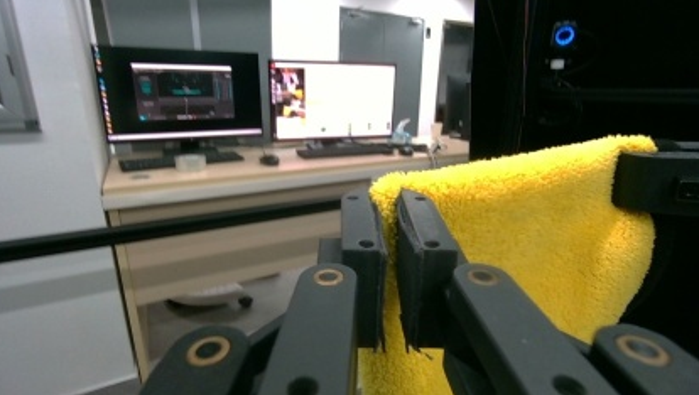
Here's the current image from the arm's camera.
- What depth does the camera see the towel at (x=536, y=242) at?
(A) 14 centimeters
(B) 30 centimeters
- (A) 14 centimeters
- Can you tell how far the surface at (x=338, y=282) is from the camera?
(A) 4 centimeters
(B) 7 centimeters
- (B) 7 centimeters
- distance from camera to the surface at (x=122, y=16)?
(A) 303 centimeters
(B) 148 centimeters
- (B) 148 centimeters
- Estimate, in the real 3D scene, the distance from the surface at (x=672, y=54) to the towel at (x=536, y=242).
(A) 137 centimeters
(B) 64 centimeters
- (A) 137 centimeters
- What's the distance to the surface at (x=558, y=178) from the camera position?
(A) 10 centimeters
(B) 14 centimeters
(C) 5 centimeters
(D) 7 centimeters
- (B) 14 centimeters
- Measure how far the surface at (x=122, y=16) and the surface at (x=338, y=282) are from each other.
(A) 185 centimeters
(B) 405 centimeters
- (A) 185 centimeters
